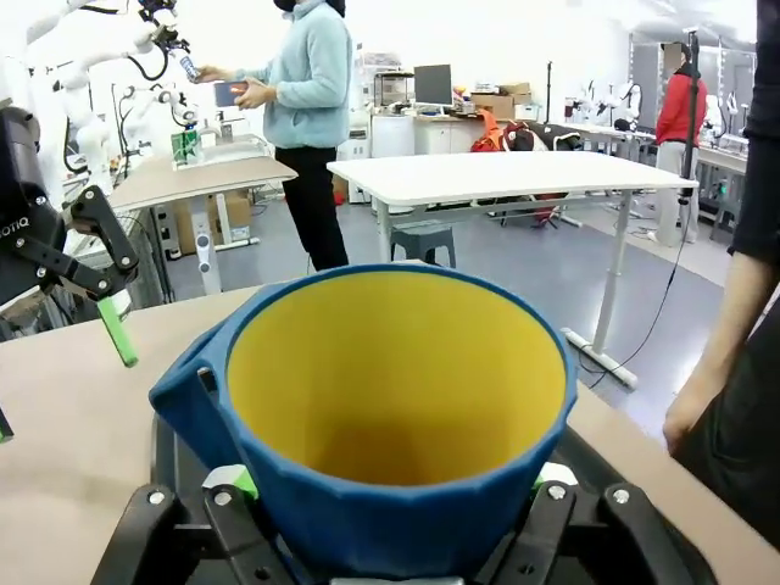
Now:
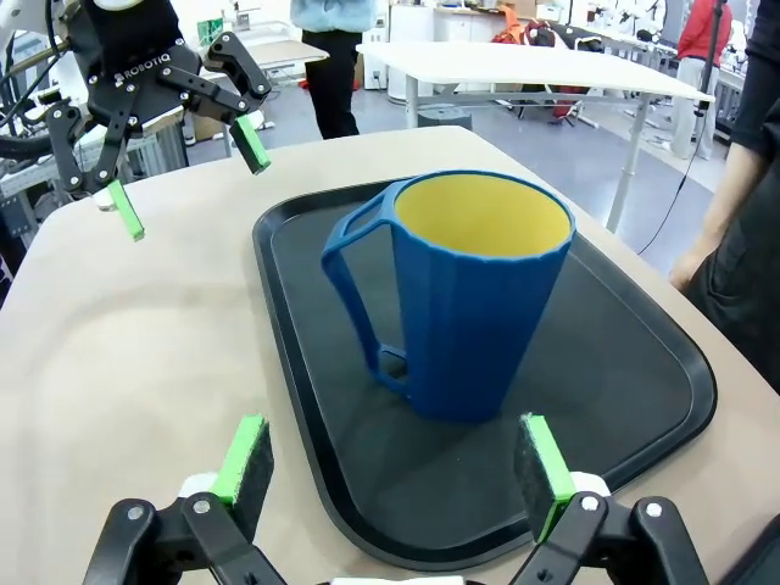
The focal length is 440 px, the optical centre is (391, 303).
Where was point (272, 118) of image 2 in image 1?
[258, 234]
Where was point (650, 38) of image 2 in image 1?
[627, 126]
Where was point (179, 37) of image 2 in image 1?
[38, 196]
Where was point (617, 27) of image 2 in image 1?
[594, 119]
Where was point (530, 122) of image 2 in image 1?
[513, 228]
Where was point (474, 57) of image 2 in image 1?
[447, 172]
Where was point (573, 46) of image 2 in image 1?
[552, 146]
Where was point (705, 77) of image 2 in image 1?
[686, 162]
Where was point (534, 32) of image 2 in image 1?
[512, 134]
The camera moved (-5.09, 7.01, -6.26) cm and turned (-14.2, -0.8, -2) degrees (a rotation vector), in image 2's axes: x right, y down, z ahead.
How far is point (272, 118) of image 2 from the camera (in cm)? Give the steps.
Same point in image 1: (258, 234)
Lens distortion: too large to triangulate
Depth by eye ≈ 318.8 cm
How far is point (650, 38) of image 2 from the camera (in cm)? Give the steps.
Same point in image 1: (627, 126)
Lens distortion: too large to triangulate
Depth by eye ≈ 334.9 cm
